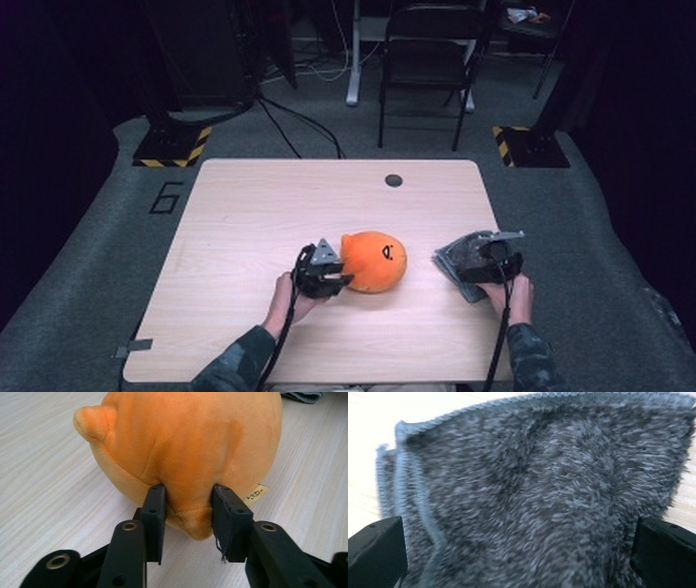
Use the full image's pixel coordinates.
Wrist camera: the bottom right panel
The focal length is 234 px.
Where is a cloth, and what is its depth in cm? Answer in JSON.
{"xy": [539, 486], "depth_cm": 10.5}
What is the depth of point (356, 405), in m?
0.153
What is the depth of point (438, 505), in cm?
10.8
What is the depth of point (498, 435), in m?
0.108
